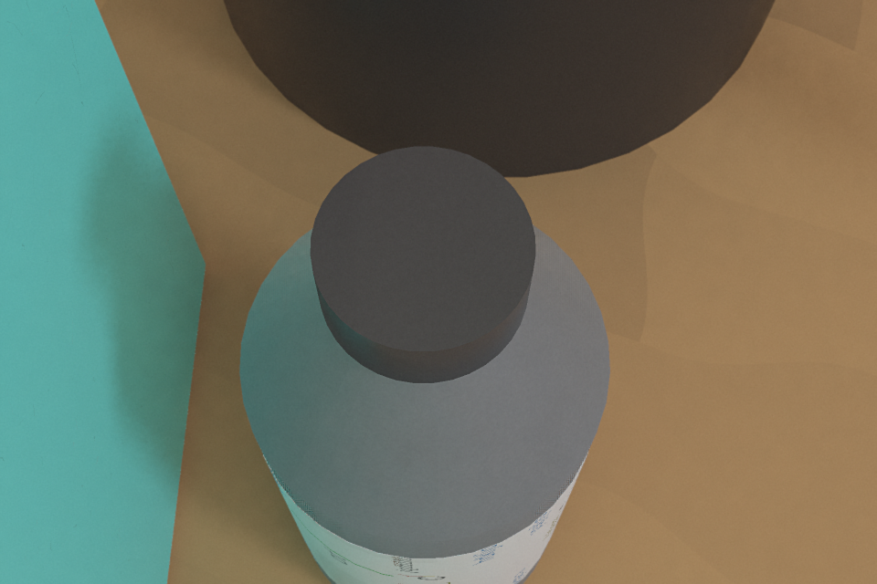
Can you estimate how far pixel (809, 223) is from the bottle at (425, 375)?
Answer: roughly 19.1cm
Say which is more distant from the camera: pixel (809, 223) or the bottle at (425, 375).
Answer: pixel (809, 223)
camera to pixel (302, 387) distance pls
Answer: roughly 18.7cm
What's the as-the-crow-flies distance from pixel (591, 341) to pixel (618, 461)?
Answer: roughly 10.9cm
Give an estimate of the distance between pixel (54, 154) and pixel (302, 387).
Answer: roughly 5.5cm
How far is it from pixel (100, 265) over to pixel (413, 432)?
Answer: roughly 7.7cm
